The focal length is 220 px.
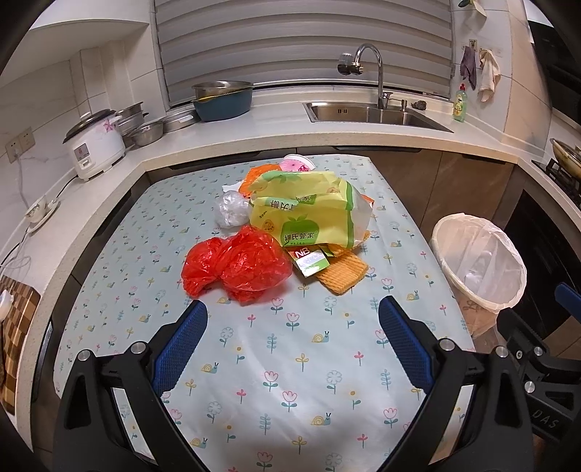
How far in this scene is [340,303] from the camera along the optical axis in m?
0.27

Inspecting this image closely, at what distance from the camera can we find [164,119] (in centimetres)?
84.5

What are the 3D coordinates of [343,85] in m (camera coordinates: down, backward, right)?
(-0.790, -0.958, 0.274)

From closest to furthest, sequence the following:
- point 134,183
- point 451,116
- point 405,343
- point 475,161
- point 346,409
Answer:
point 405,343 < point 346,409 < point 134,183 < point 475,161 < point 451,116

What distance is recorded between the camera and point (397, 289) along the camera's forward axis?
272 millimetres

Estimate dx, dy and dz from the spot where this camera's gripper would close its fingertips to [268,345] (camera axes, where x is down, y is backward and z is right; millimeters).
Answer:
(92, -105, -26)

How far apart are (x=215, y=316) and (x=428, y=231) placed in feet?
3.06

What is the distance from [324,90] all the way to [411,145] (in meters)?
0.62

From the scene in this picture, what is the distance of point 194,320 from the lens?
3.81 inches

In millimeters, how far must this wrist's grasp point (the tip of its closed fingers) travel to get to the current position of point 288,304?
153

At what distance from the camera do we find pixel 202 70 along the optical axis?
2.833 feet

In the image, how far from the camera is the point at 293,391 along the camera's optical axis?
0.634ft

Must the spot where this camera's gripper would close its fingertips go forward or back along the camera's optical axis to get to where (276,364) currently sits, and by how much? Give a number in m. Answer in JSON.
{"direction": "forward", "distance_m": 0.087}

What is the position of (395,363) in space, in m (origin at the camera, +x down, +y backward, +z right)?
(0.143, -0.201, 0.116)

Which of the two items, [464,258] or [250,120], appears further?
[250,120]

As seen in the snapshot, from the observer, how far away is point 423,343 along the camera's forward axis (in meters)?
0.07

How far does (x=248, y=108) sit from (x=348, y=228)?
0.86 meters

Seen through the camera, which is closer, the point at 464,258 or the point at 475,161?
the point at 464,258

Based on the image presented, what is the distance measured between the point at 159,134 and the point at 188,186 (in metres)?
0.46

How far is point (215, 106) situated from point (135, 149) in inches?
15.32

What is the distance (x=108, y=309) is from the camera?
0.27 metres

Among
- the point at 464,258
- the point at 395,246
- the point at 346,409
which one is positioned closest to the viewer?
the point at 346,409

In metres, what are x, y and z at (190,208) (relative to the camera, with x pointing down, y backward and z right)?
(-0.062, -0.466, -0.227)

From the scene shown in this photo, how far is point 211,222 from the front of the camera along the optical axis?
1.373 feet

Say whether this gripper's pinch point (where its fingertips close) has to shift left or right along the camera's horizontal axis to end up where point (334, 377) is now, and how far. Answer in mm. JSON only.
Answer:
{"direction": "right", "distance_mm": 47}

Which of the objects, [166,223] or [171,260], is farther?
[166,223]

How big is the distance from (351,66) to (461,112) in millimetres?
684
